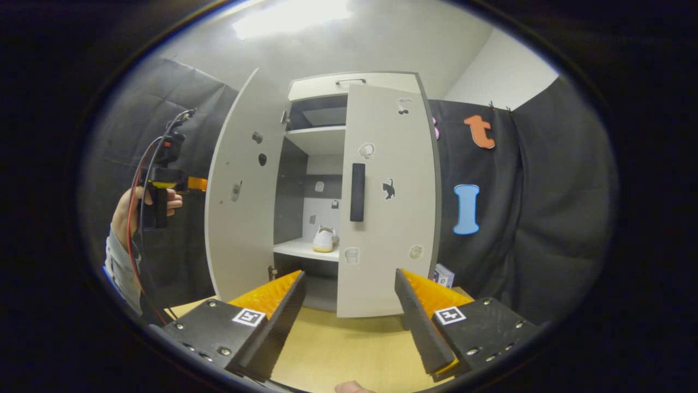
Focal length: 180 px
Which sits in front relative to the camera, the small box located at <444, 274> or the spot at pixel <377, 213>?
spot at pixel <377, 213>
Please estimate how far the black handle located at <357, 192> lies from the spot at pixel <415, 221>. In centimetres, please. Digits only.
17.6
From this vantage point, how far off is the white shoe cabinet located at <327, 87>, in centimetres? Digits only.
54.3
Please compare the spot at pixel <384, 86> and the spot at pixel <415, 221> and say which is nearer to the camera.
spot at pixel <415, 221>
